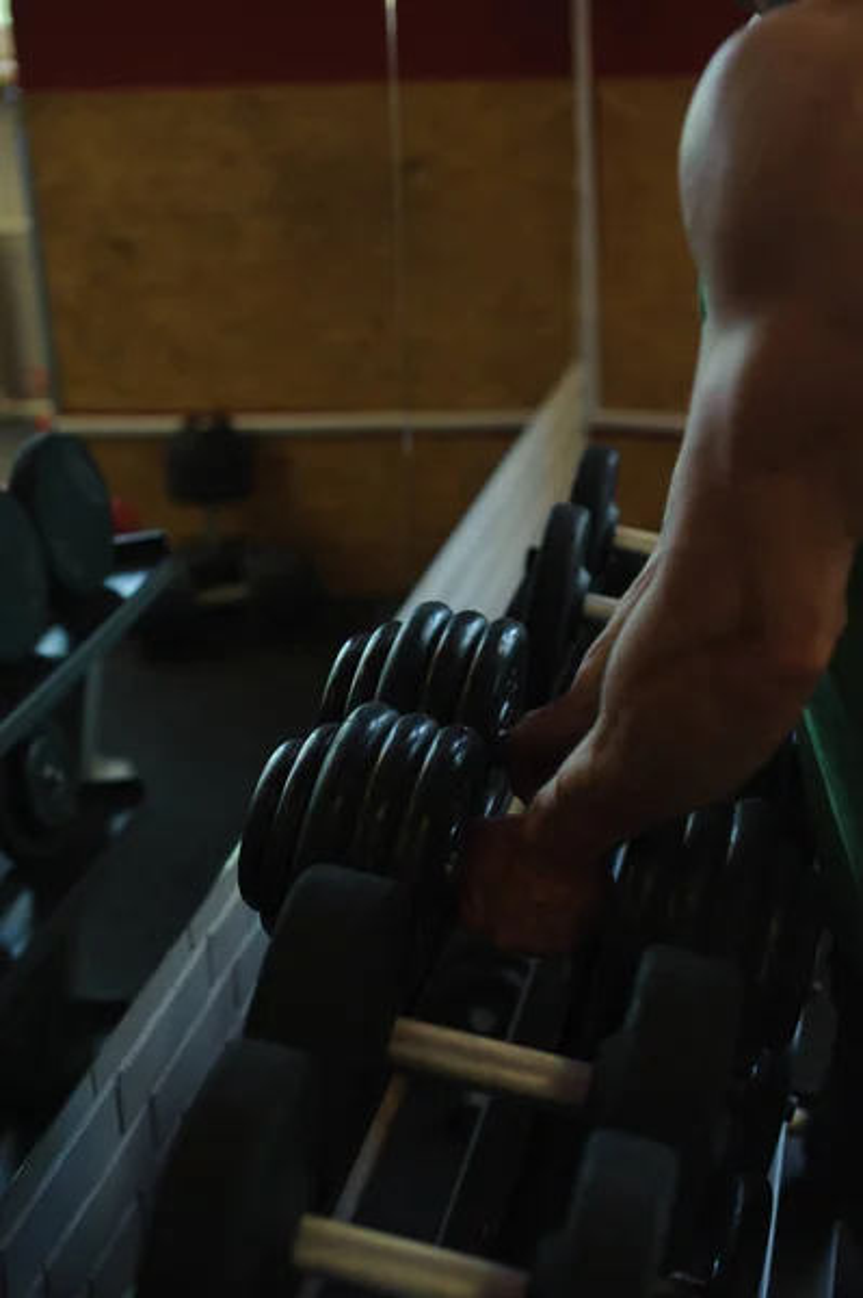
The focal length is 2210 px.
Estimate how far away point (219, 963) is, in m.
1.915
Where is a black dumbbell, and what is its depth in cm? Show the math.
Position in the image: (288, 1240)
Opposite edges: (158, 1184), (665, 1240)
Size in pixels = √((665 - 158)² + (1240 - 1184)²) = 510 px
True size ≈ 31.0 cm
Distance from the camera = focal length × true size / size in pixels = 2210 × 31.0 / 510 = 134.3 cm
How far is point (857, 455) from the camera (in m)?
1.314
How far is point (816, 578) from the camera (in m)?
1.340
